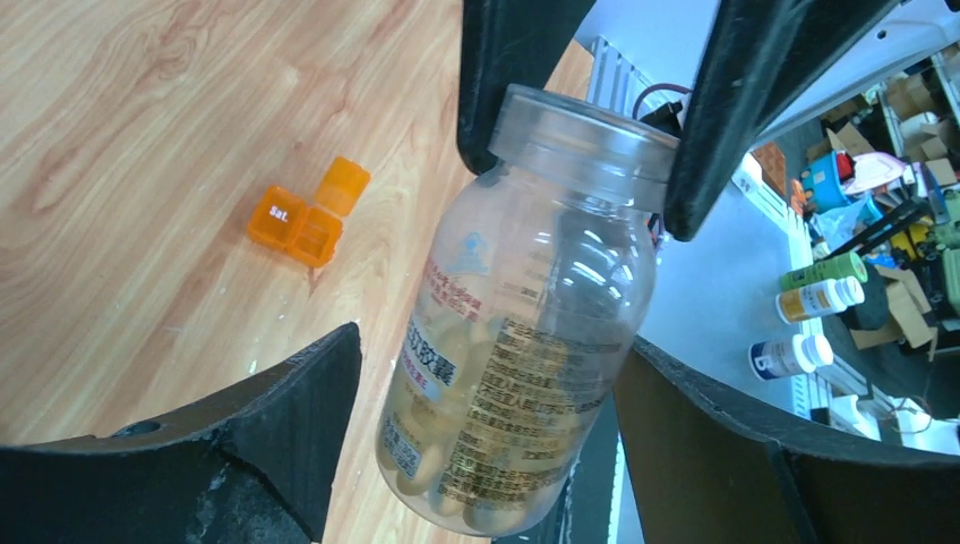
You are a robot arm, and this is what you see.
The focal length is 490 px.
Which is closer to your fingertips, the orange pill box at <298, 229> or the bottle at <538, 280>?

the bottle

